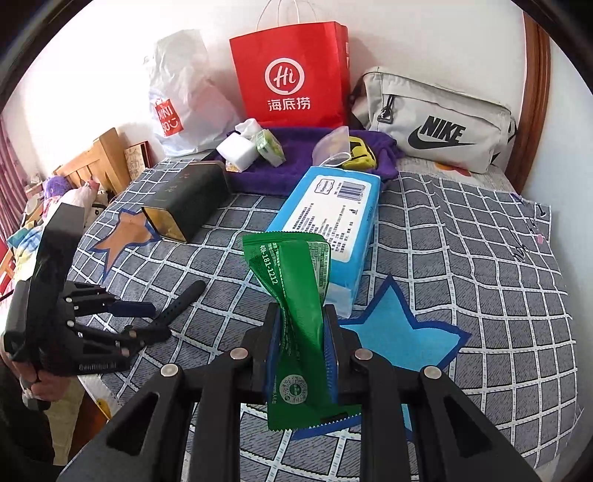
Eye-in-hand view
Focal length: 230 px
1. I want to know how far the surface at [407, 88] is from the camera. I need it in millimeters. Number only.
312
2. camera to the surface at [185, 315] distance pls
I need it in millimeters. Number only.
212
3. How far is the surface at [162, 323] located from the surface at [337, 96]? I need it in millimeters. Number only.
472
